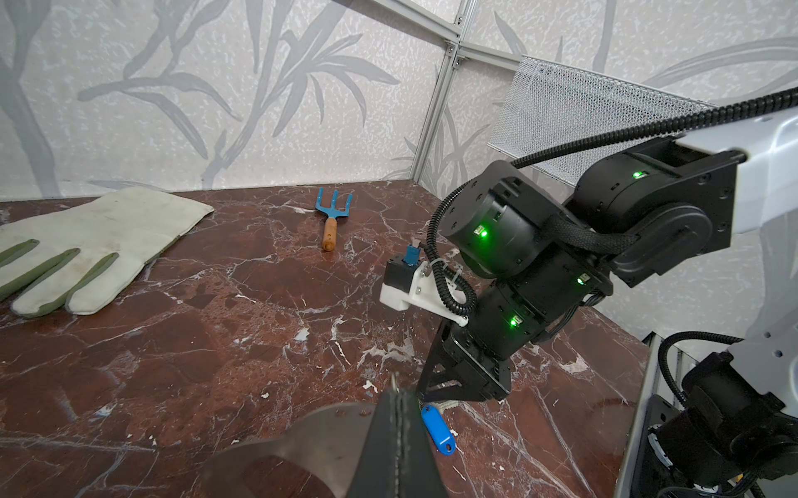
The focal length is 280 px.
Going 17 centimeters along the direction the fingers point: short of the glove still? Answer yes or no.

Yes

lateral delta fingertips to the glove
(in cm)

Left 37.3 centimeters

